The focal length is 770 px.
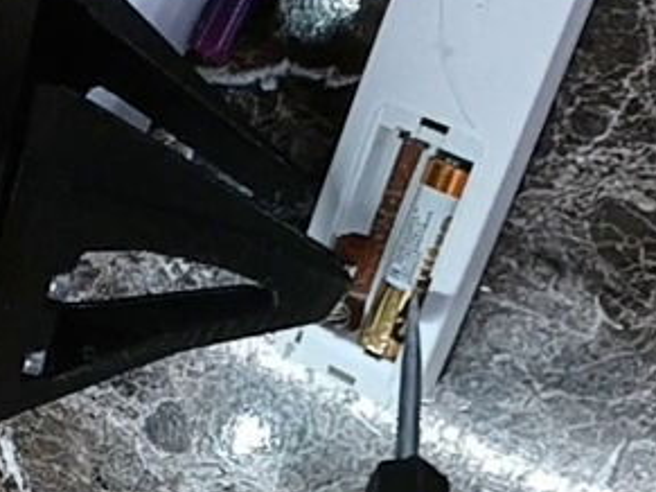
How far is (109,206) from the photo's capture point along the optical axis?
10.7 centimetres

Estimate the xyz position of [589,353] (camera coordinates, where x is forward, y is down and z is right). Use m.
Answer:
(0.161, 0.023, 0.057)

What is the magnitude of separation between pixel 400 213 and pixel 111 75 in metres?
0.063

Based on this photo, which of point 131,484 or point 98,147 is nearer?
point 98,147

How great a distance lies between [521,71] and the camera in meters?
0.141

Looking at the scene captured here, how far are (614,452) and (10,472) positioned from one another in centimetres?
20.5

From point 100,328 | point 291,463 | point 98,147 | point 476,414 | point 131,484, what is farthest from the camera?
point 131,484

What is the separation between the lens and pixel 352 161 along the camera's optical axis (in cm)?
15.9

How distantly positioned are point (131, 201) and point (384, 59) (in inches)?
2.60

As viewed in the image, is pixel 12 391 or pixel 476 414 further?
pixel 476 414

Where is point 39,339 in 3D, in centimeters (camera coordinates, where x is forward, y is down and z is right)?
(12.3, 1.4, -4.8)

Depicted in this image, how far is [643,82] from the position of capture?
151 millimetres

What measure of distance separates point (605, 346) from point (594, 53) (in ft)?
0.208

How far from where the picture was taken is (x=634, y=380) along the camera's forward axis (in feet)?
0.515

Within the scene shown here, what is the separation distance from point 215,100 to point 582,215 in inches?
3.15

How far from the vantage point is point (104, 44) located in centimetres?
13.5

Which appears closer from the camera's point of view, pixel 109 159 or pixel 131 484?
pixel 109 159

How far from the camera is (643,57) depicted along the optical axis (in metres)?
0.150

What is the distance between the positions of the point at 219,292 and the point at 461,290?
0.049 m

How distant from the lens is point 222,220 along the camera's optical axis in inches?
4.97

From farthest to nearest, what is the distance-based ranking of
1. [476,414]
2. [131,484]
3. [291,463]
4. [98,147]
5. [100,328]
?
[131,484], [291,463], [476,414], [100,328], [98,147]

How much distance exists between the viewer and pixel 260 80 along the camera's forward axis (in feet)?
0.624

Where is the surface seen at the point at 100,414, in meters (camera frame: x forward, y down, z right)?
(0.228, 0.050, -0.071)
